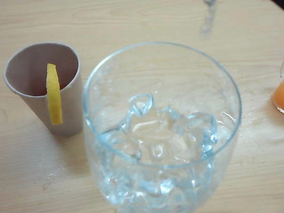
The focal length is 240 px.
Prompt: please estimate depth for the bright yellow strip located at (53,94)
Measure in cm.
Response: 20.0 cm

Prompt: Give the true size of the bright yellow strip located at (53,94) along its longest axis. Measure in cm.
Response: 5.4 cm

